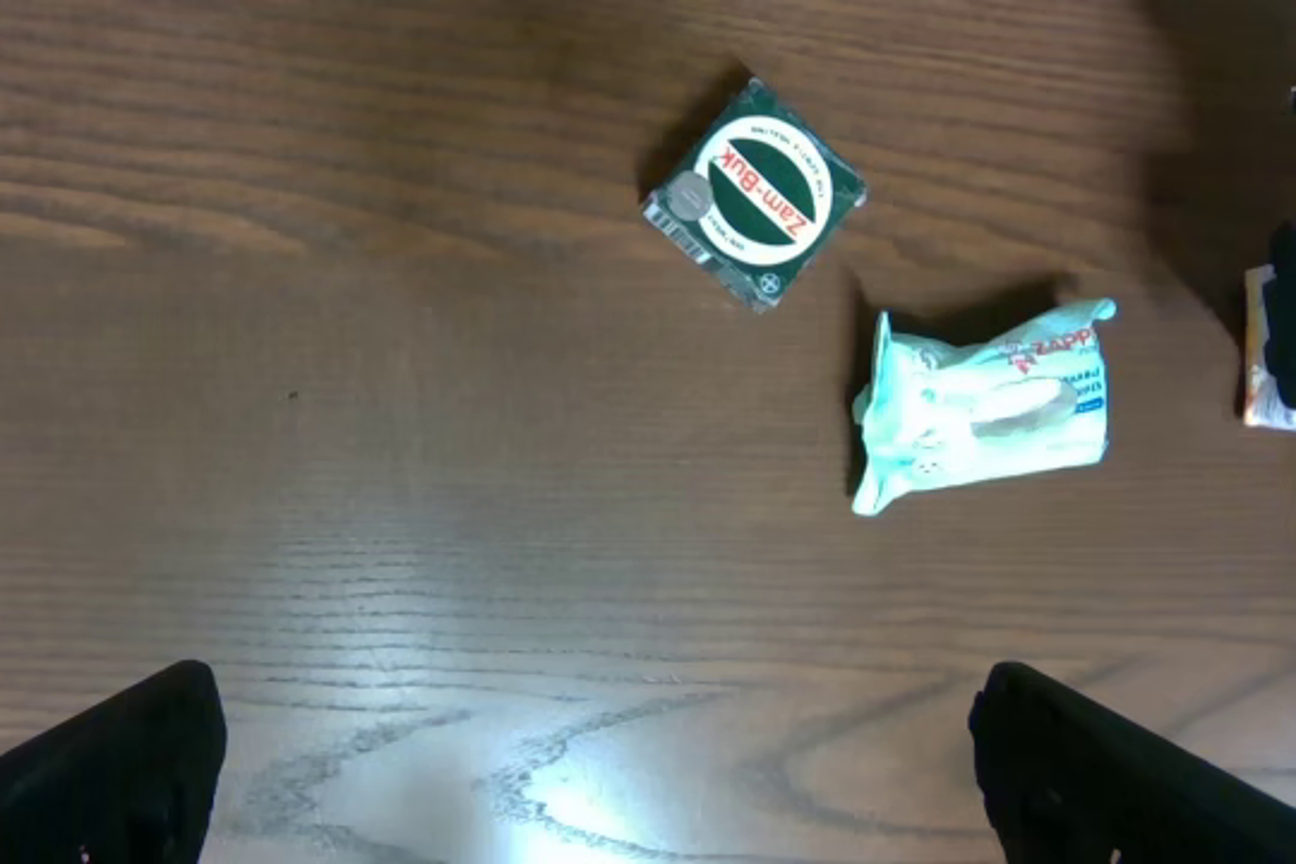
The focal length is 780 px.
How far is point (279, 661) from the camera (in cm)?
30.4
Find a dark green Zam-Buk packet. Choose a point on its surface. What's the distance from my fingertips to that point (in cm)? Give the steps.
Where the fingertips would meet: at (583, 709), depth ~ 9.5 cm
Dark green Zam-Buk packet: at (754, 202), depth ~ 29.7 cm
Forward = object depth - fingertip depth = 29.7 - 9.5 = 20.2 cm
Right of the fingertips ~ 6.3 cm
Down from the fingertips ~ -12.2 cm
Total distance = sqrt(forward**2 + right**2 + down**2) = sqrt(20.2**2 + 6.3**2 + (-12.2)**2) = 24.4 cm
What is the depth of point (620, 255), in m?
0.314
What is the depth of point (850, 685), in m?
0.341
